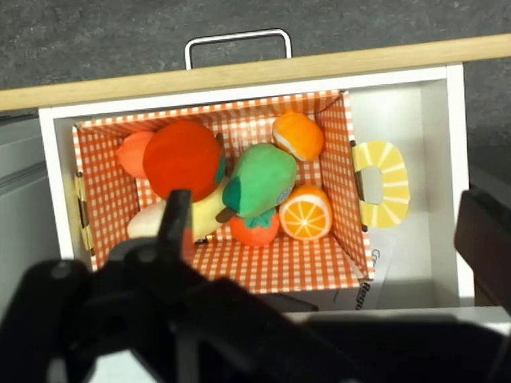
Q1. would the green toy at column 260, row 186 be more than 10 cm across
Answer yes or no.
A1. no

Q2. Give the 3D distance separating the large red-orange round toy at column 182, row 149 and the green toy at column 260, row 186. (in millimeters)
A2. roughly 86 mm

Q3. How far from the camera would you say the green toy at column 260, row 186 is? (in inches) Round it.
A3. roughly 19 in

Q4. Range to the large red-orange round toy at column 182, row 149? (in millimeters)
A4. roughly 461 mm

